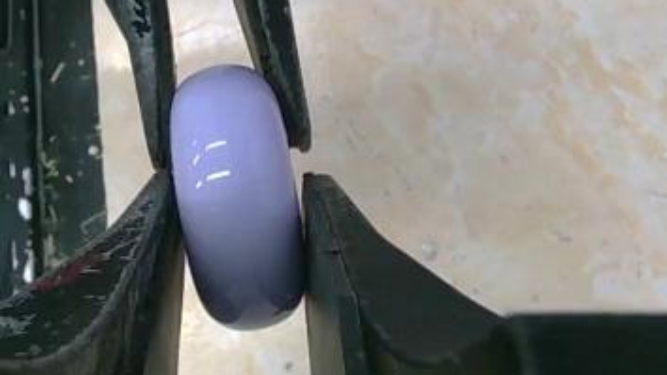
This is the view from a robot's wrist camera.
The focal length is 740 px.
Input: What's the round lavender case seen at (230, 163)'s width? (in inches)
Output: Looks like 0.8 inches.
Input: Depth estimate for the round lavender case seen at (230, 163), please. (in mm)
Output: Depth: 122 millimeters.
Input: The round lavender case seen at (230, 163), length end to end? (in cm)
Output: Maybe 4.6 centimeters.
